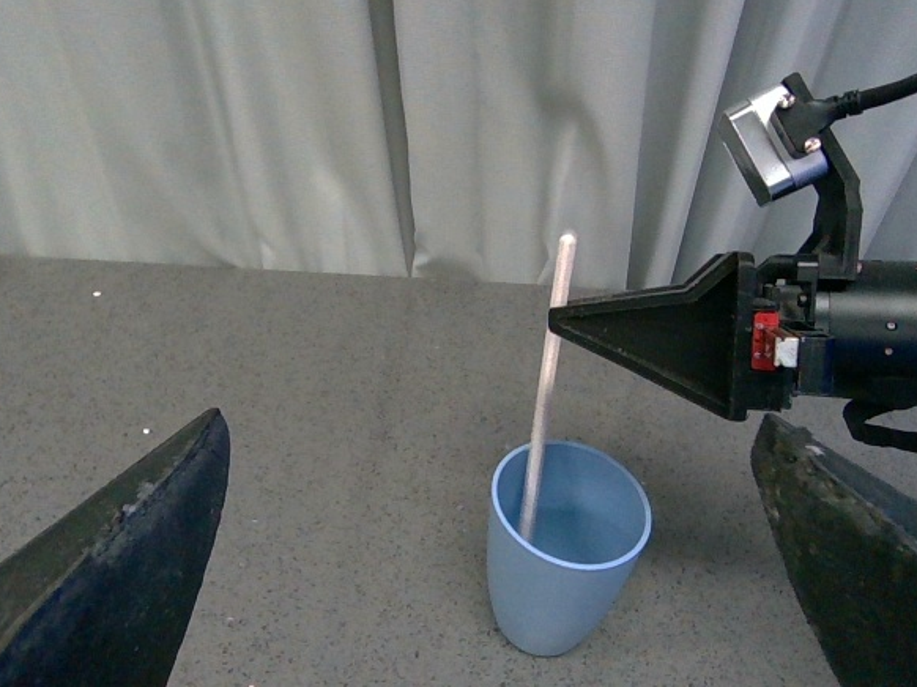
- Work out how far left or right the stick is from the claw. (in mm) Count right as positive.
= 46
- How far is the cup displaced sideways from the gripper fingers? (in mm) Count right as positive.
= 50
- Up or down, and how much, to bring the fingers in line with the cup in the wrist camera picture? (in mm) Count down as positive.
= 174
